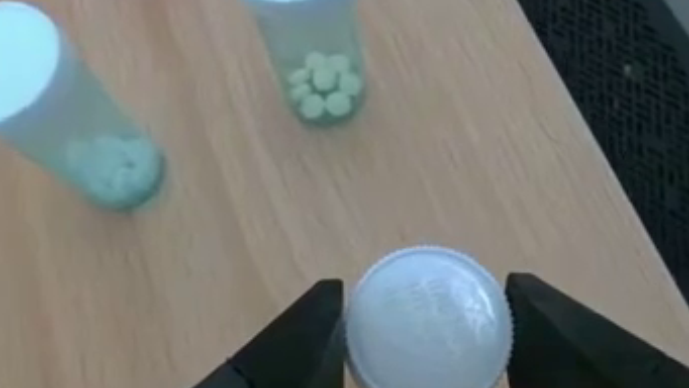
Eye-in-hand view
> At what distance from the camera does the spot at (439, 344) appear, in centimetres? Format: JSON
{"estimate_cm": 9.9}
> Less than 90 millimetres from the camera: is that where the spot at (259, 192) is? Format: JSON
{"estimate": false}
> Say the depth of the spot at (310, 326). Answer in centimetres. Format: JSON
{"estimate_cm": 8.6}
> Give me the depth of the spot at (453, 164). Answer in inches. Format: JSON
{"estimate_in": 6.9}
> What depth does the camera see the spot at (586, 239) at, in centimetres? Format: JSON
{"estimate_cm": 16.5}
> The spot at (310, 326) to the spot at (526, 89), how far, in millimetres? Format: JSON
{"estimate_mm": 118}
